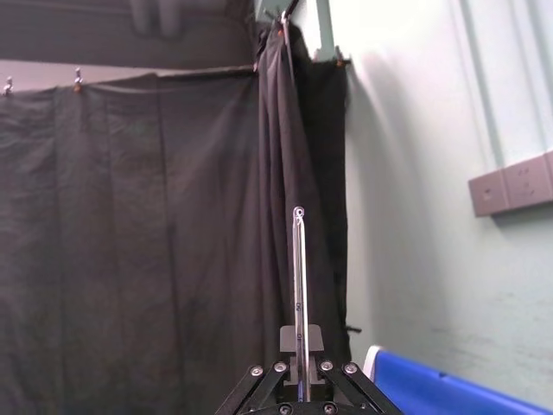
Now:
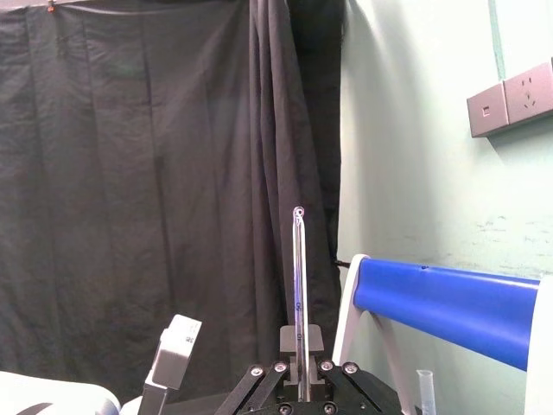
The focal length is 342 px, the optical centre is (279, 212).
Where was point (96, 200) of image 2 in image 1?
[108, 266]
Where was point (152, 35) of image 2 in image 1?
[168, 110]
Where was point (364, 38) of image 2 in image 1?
[366, 112]
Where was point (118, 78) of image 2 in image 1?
[135, 149]
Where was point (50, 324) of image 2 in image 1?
[53, 396]
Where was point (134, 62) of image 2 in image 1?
[151, 135]
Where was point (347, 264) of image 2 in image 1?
[357, 330]
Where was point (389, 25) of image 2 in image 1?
[389, 104]
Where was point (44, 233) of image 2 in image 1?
[55, 300]
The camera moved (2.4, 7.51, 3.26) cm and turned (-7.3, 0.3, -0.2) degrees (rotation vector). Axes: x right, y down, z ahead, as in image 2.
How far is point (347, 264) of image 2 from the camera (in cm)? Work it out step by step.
Match in image 1: (357, 330)
Lens distortion: small
Corrected for the turn = (357, 330) rotated by (7.3, -0.3, 0.2) degrees = (352, 283)
Parallax in y = 283 − 264 = 19 px
Pixels from centre = 283 − 212 = 71 px
Depth = (focal length × move down − pixels from centre × move ahead) / parallax = (342 × 7.51 − 71 × 3.26) / 19 = (2568.42 − 231.46) / 19 = 2336.96 / 19 = 123.0 cm
